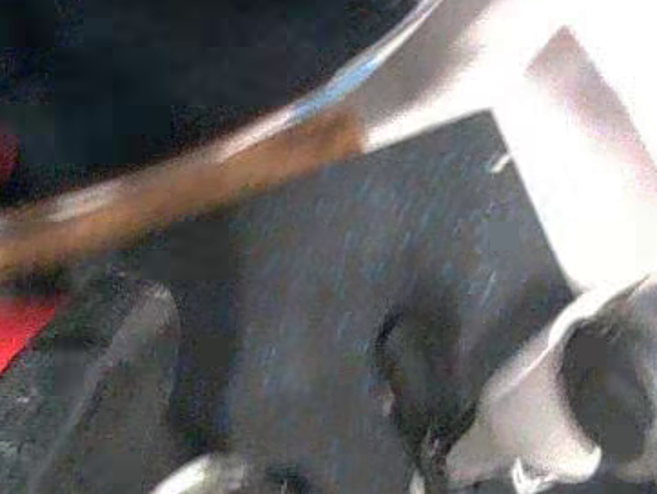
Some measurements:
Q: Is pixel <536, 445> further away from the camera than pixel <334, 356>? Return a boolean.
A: false
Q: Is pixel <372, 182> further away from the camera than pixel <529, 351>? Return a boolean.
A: true
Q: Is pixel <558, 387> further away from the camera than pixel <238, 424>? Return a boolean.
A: false
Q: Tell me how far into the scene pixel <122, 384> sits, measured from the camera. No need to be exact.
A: 8 cm
